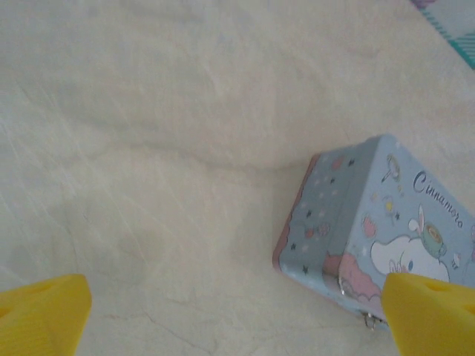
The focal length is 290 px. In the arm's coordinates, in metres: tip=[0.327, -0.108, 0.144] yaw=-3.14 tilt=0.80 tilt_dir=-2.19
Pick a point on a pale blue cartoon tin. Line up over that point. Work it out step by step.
Pale blue cartoon tin: at (372, 216)
Where the gripper would land: (140, 256)
Error right in the image ≈ 0.142 m
Error up in the image ≈ 0.026 m
Image right, in the arm's axes = (cos(yaw), sin(yaw)) = (cos(-3.14), sin(-3.14)) = (-1.000, -0.002)
Image up, in the arm's axes = (-sin(yaw), cos(yaw)) = (0.002, -1.000)
Move = error right × image right + error up × image up = 0.142 × (-1.000, -0.002) + 0.026 × (0.002, -1.000) = (-0.142, -0.026) m
Target = tip + move = (0.327, -0.108) + (-0.142, -0.026) = (0.185, -0.134) m
Length of the move = √((-0.142)² + (-0.026)²) = 0.144 m
Lined up to begin with (within 0.02 m)? 0.144 ≥ 0.02, so no
